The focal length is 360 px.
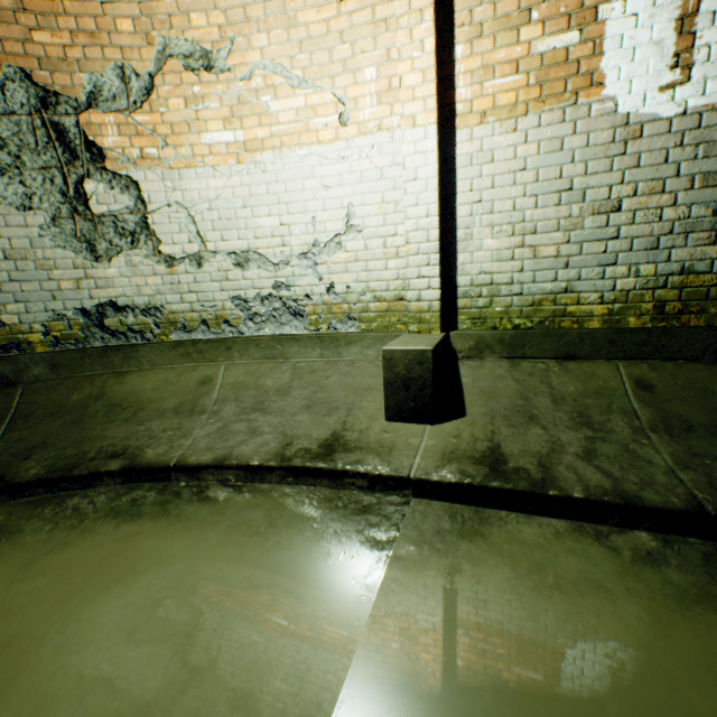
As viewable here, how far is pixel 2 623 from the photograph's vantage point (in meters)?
1.31

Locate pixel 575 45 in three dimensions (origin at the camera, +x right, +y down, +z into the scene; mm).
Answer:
(1468, -2120, 2428)

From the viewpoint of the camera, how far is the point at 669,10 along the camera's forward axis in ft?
7.34

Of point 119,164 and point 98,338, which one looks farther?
point 98,338

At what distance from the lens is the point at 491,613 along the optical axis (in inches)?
48.5

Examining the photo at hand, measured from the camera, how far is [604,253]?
2641mm

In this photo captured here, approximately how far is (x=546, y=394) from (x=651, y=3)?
8.38 ft

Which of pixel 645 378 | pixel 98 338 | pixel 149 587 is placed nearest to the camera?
pixel 149 587

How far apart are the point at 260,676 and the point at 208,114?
3862 mm

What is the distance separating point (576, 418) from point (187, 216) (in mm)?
3605

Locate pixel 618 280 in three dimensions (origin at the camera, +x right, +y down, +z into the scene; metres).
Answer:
(1.92, -0.57, 2.64)

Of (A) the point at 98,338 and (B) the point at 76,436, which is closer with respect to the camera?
(B) the point at 76,436

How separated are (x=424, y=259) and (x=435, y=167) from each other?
67 cm

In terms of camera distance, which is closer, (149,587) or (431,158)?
(149,587)

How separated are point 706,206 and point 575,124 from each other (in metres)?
1.03

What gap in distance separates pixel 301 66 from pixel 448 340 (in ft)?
8.42

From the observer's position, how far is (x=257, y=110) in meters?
3.11

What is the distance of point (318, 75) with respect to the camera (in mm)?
2957

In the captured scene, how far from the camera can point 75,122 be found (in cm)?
309

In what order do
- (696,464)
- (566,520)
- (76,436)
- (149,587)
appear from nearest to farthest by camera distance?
(149,587) < (566,520) < (696,464) < (76,436)

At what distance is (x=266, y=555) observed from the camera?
5.15 ft

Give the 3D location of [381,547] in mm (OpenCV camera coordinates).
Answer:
(101, 830, 1576)

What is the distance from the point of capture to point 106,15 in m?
2.88
